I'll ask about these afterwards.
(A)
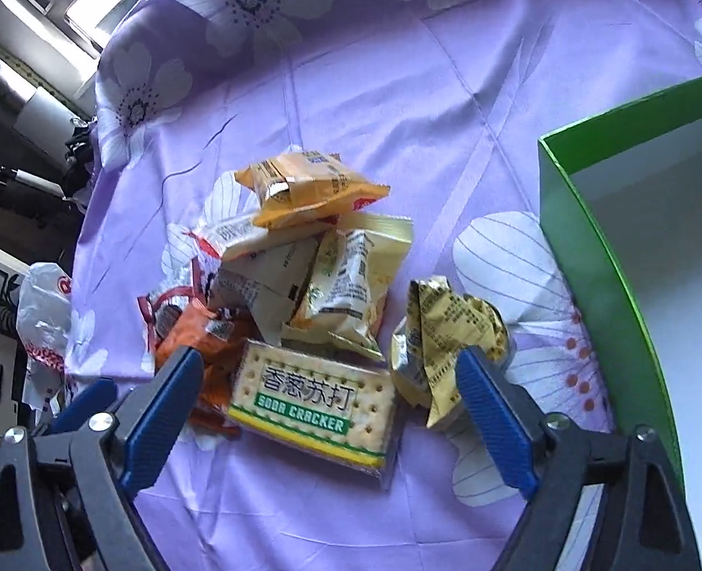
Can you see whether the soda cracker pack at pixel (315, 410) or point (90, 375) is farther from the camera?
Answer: Between the soda cracker pack at pixel (315, 410) and point (90, 375), the one lying at greater depth is point (90, 375).
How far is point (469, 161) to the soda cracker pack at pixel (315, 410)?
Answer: Measured in 3D, the distance from point (469, 161) to the soda cracker pack at pixel (315, 410) is 18 centimeters.
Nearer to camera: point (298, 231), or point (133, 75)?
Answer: For point (298, 231) versus point (133, 75), closer to the camera is point (298, 231).
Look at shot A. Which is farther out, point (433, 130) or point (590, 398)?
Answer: Out of point (433, 130) and point (590, 398), the one further from the camera is point (433, 130).
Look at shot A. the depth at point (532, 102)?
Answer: The distance from the camera to point (532, 102) is 21 centimeters.
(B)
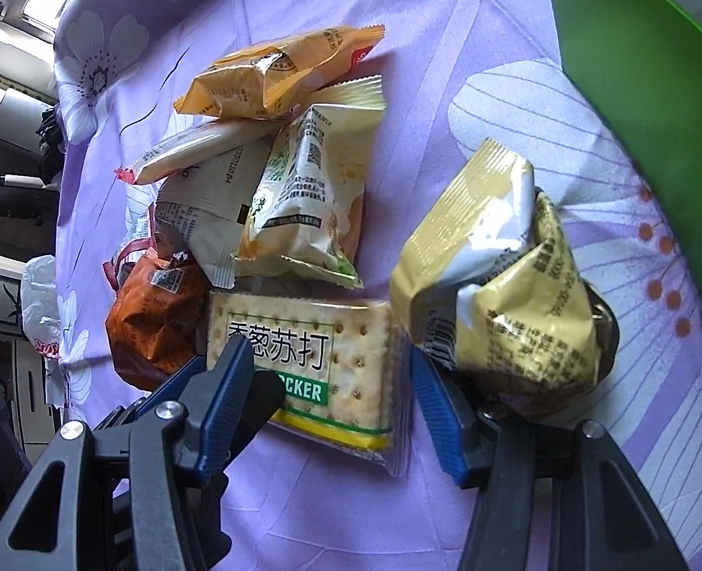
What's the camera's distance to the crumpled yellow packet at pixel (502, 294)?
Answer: The scene depth at the crumpled yellow packet at pixel (502, 294) is 6 centimeters.
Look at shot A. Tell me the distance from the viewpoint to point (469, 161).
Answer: The distance from the camera to point (469, 161) is 22 centimeters.
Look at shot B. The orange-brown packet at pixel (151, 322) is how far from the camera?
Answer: Looking through the camera, the orange-brown packet at pixel (151, 322) is about 17 centimeters away.
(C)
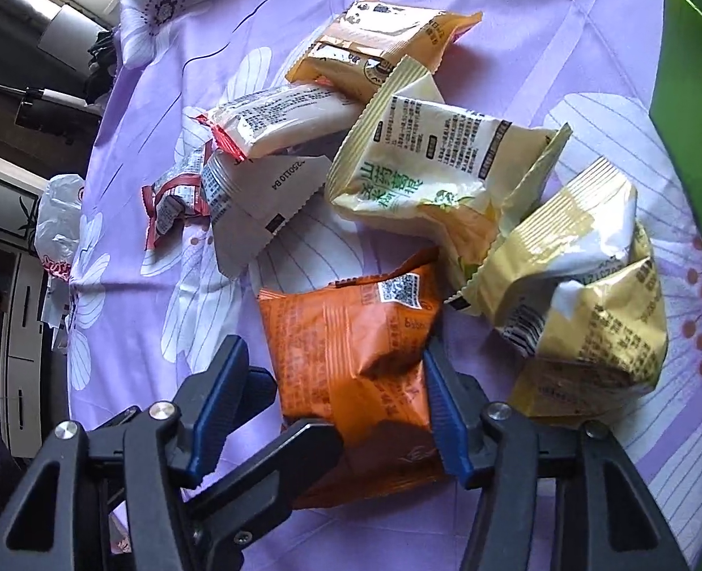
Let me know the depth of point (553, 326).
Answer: From the viewpoint of this photo, point (553, 326) is 7 centimeters away.
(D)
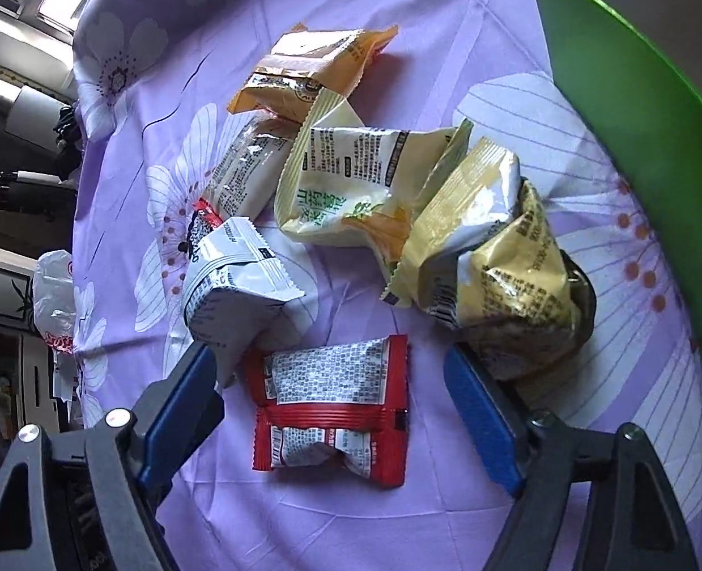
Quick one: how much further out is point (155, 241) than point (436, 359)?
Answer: Depth-wise, point (155, 241) exceeds point (436, 359) by 14 centimeters.
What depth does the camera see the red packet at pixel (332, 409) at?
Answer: Relative to the camera, the red packet at pixel (332, 409) sits at a depth of 14 centimeters.
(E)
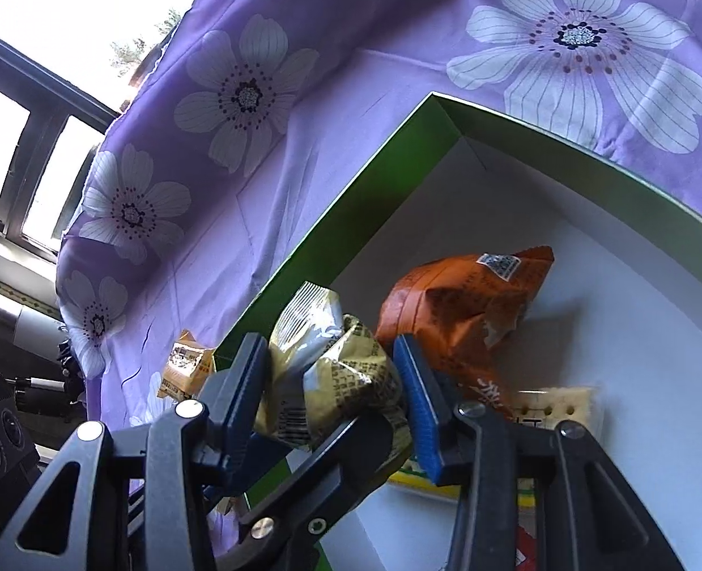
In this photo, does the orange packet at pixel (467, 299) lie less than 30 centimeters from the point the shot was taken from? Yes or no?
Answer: Yes.
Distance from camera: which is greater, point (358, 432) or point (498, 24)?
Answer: Looking at point (358, 432) and point (498, 24), the one further back is point (498, 24).
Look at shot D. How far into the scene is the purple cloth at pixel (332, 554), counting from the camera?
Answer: Along the camera's viewing axis, the purple cloth at pixel (332, 554) is 13 centimeters out.
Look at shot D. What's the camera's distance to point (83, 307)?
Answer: The distance between the lens and point (83, 307) is 34 centimeters.
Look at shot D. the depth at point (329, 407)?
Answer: Point (329, 407) is at a depth of 14 centimeters.
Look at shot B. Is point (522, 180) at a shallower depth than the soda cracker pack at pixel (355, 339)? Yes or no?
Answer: Yes.
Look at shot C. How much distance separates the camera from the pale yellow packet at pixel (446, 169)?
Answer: The distance from the camera to the pale yellow packet at pixel (446, 169) is 11 centimeters.
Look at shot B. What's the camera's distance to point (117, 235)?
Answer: Point (117, 235) has a depth from the camera of 27 centimeters.
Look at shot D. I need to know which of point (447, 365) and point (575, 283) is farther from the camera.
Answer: Measured from the camera, the farther of point (447, 365) and point (575, 283) is point (447, 365).
